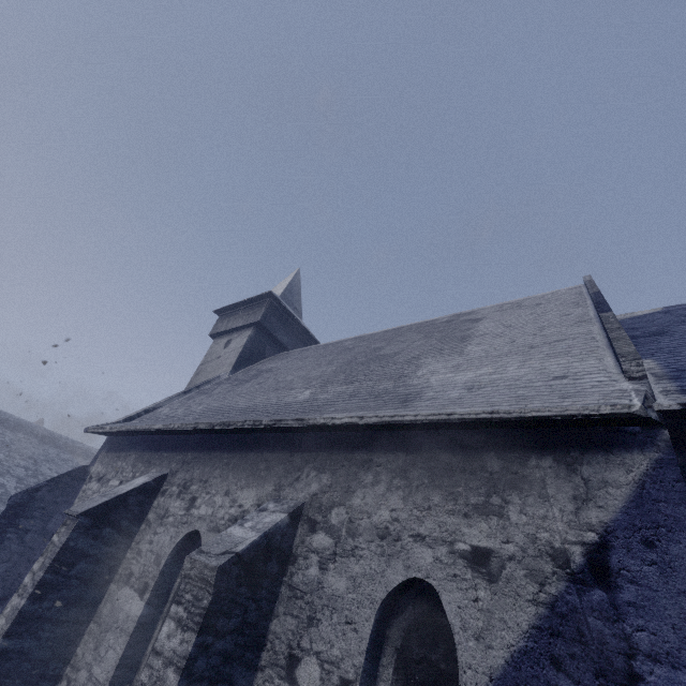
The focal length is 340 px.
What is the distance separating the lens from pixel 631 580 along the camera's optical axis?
289 cm

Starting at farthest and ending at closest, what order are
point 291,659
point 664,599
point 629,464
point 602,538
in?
1. point 291,659
2. point 629,464
3. point 602,538
4. point 664,599

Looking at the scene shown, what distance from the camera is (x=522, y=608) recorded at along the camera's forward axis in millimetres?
3162

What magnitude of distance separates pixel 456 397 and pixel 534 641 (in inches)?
107

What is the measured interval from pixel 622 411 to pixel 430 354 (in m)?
4.51

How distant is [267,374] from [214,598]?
8.27 metres

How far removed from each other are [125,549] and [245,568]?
14.3ft

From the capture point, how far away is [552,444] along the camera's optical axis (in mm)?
3836

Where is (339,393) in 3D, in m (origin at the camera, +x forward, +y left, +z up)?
(7.02, 0.08, -1.04)

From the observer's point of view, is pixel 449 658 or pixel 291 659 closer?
pixel 449 658

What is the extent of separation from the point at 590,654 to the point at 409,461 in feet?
7.76

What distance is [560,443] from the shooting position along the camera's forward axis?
3801 millimetres

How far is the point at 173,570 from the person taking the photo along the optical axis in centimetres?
623

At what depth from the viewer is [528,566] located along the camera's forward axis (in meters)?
3.32

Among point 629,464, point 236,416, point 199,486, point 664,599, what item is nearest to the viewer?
point 664,599

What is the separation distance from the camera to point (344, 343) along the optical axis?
1308cm

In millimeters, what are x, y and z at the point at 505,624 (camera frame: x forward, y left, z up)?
(3162, -1497, -2594)

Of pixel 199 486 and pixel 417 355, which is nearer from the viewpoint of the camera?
pixel 199 486

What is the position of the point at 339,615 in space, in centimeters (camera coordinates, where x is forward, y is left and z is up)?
(400, 4, -318)

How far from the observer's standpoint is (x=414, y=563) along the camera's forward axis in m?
3.89

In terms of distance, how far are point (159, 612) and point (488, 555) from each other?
5822 mm

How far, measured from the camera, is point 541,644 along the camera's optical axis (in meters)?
2.96
